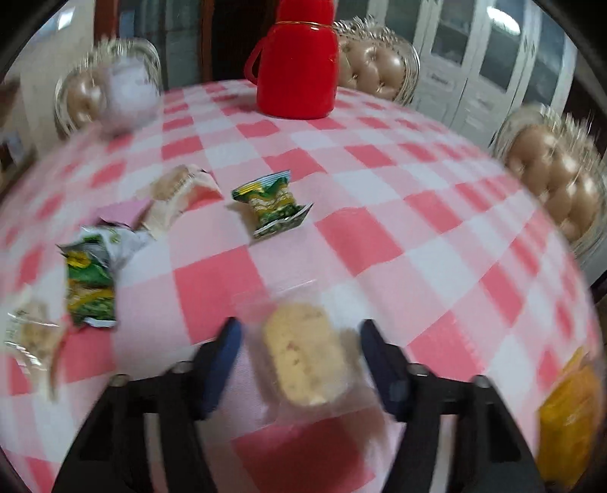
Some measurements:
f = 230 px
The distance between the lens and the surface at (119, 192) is 18 cm.
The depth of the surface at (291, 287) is 14 cm.
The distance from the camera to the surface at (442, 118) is 109 cm.
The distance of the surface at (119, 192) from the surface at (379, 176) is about 27 cm.
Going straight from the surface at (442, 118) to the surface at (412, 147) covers 133 cm.
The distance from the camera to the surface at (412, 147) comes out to 29 cm.
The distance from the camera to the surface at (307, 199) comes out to 19 cm.
